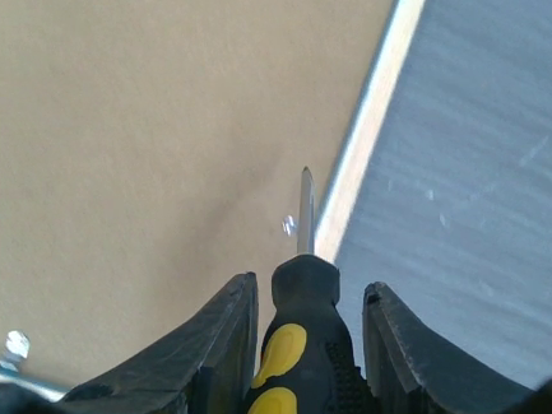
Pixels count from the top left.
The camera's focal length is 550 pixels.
depth to the spot at pixel (462, 376) (inches): 3.1
depth to the spot at pixel (263, 71) (inches): 12.1
depth to the spot at pixel (310, 215) (inches): 11.7
depth to the spot at pixel (38, 311) (inches): 10.6
depth to the spot at pixel (445, 213) (inches): 12.9
depth to the spot at pixel (462, 339) (inches): 12.5
sensor-to-spot at pixel (296, 17) distance (inches): 12.4
